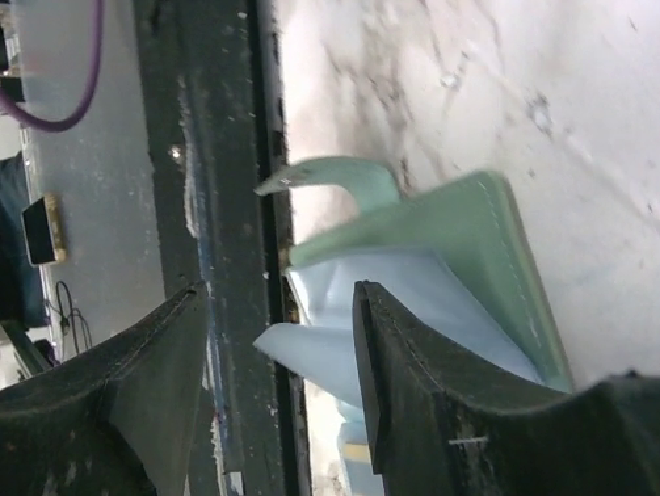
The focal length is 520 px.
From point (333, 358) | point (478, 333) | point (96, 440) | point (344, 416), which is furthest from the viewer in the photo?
point (344, 416)

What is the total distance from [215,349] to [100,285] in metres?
0.225

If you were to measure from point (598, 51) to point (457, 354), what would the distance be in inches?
3.23

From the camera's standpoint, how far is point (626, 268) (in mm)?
127

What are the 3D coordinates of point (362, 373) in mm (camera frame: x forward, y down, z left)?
(137, 33, -8)

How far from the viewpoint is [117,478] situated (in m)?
0.079

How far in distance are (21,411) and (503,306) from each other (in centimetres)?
12.9

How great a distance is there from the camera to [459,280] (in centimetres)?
16.4

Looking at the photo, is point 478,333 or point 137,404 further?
point 478,333

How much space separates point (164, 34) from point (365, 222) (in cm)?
18.5

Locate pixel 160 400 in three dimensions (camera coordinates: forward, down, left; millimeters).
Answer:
(100, 30, 33)

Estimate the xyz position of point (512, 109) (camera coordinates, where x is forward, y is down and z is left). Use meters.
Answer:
(0.141, -0.038, -0.050)

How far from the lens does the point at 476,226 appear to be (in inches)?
6.15

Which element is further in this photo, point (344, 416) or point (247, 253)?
point (247, 253)

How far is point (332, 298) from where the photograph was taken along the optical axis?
0.195 m

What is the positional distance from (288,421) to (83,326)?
1.242 ft

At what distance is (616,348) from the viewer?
13.2 centimetres

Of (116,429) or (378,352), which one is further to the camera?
(378,352)

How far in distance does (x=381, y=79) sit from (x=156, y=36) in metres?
0.183

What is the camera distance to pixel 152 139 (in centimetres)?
32.4

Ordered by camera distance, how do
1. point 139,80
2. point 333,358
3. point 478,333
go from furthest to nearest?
point 139,80 > point 333,358 > point 478,333

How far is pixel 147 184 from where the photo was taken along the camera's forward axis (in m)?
0.345

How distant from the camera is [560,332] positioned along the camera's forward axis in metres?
0.142
